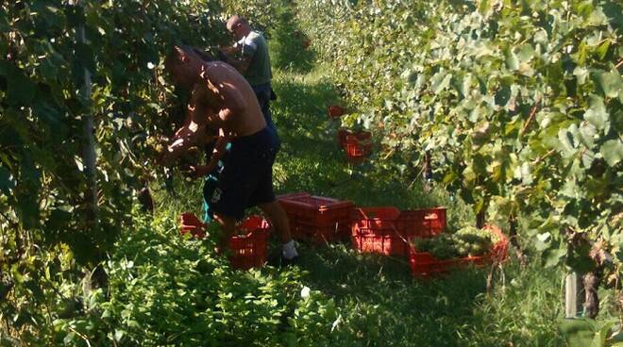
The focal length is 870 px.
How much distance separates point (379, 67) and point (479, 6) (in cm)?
514

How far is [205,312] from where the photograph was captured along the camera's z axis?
3.40 m

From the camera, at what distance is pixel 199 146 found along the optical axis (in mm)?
5055

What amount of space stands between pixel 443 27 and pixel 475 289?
1.50m

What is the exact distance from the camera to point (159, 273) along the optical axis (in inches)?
142

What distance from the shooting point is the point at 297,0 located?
26828 millimetres

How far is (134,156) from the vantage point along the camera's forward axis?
3.91 m

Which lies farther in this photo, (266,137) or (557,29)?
(266,137)

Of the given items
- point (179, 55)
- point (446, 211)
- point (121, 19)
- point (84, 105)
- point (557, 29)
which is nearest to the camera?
point (557, 29)

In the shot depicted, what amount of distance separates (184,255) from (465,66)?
185 cm

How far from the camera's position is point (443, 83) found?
2.72 meters

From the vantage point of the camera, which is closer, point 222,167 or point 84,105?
point 84,105

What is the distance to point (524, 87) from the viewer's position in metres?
2.64

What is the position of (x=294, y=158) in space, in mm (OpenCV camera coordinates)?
(-173, -145, 8602)

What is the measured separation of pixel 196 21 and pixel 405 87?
1714 mm

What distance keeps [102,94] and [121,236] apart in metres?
0.65

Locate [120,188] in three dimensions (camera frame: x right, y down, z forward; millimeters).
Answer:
(-788, 60, 3578)

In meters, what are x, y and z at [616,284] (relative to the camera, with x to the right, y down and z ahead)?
(1.11, 0.40, 3.14)

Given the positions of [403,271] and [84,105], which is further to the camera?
[403,271]

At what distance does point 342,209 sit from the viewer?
618 centimetres

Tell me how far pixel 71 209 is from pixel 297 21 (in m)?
23.7

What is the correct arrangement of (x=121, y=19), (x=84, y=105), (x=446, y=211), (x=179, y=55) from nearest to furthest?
1. (x=84, y=105)
2. (x=121, y=19)
3. (x=179, y=55)
4. (x=446, y=211)

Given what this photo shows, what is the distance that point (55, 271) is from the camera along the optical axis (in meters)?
3.33
